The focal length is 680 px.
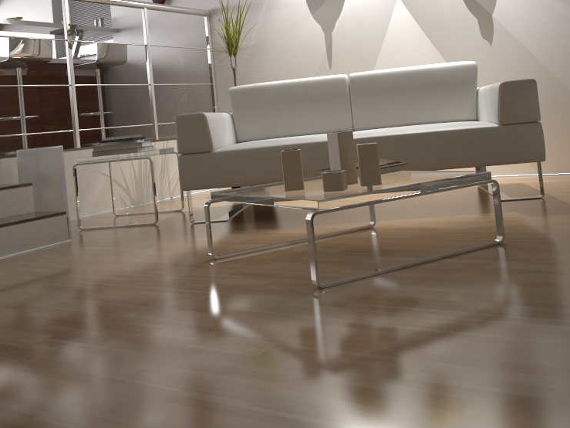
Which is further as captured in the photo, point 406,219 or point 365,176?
point 406,219

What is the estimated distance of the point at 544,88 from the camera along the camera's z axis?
424 centimetres

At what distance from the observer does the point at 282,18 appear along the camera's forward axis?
5138mm

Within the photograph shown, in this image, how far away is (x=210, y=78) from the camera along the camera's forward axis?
5.56 meters

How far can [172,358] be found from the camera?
1.52 metres

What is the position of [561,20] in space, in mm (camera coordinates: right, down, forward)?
(1701, -1182, 4110)

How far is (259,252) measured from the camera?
2.65 m

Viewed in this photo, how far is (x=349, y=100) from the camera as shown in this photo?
3.91 meters

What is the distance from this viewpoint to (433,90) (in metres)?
3.83

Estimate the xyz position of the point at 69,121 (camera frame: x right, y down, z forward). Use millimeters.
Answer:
(-1909, -805, 5855)

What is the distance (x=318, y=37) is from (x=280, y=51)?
0.35 m

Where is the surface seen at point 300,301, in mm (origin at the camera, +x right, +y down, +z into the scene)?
(40, 230, 1890)

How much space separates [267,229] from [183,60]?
9.81 feet

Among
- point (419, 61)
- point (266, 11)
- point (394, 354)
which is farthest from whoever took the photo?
point (266, 11)

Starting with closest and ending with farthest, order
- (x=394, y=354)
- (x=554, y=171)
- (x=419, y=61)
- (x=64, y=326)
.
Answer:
(x=394, y=354), (x=64, y=326), (x=554, y=171), (x=419, y=61)

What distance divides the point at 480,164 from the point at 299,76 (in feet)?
7.26

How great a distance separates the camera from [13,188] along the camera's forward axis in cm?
338

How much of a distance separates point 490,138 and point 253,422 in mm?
2388

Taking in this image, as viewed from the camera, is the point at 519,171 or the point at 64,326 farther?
the point at 519,171

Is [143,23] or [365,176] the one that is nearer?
[365,176]

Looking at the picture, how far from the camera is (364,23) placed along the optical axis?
479 cm

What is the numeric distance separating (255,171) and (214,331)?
5.78 ft

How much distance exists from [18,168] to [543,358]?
10.6 feet
